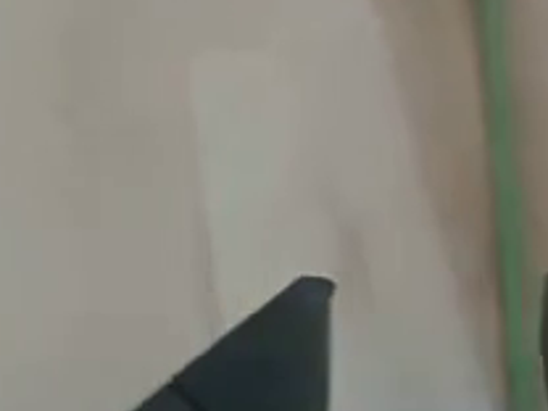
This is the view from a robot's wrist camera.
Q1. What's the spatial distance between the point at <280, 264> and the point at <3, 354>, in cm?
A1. 4.9

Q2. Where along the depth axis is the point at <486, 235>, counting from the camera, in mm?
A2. 163

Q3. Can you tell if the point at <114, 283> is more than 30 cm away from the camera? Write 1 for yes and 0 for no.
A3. 0

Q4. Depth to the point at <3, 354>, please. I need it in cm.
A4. 14.8

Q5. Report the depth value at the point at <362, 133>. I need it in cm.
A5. 17.4

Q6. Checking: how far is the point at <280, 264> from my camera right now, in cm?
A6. 15.8

